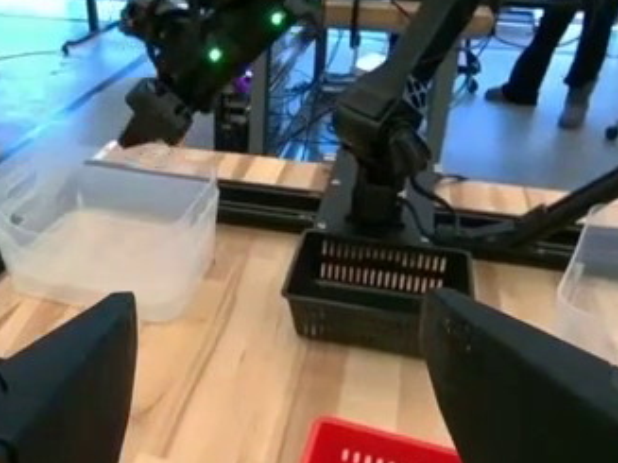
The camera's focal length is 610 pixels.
Can you tell how far the spot at pixel (516, 280) is from the camera? Answer: about 65.7 cm
Is the spot at pixel (263, 80) less than 400 cm from the camera? Reply YES or NO. Answer: YES
Work out whether the spot at pixel (214, 431) or the spot at pixel (199, 291) is the more distant one. Answer: the spot at pixel (199, 291)
how far is it the spot at pixel (199, 291) to the spot at pixel (67, 70) Answer: about 380.5 cm
what's the real distance the spot at pixel (137, 208) to the spot at pixel (516, 280) Answer: about 40.8 cm
What's the straight distance from the spot at pixel (263, 80) over to the spot at pixel (129, 212)? Answer: about 135.8 cm
